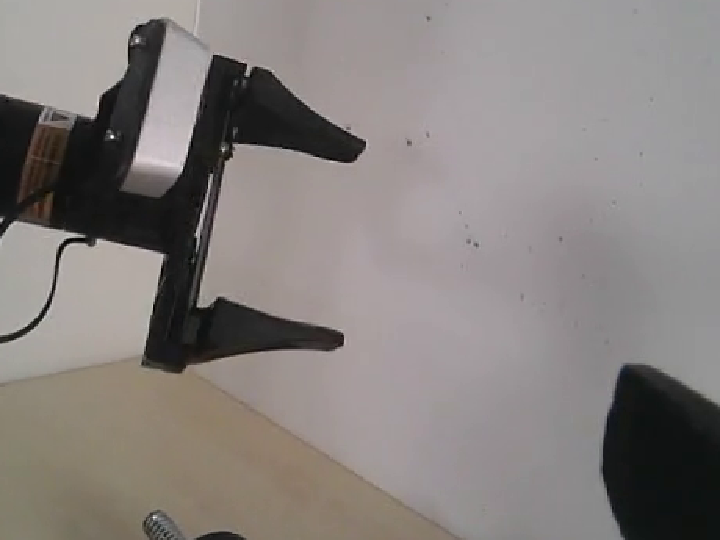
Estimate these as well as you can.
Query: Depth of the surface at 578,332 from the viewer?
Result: 77.6 centimetres.
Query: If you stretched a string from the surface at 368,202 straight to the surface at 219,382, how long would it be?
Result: 39.7 centimetres.
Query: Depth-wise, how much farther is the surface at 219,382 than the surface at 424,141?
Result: 27.7 centimetres.
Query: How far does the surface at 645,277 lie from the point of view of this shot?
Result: 72.9 centimetres.
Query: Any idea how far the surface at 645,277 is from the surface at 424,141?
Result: 28.1 centimetres.
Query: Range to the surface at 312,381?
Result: 102.4 centimetres.
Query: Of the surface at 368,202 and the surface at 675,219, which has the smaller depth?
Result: The surface at 675,219.
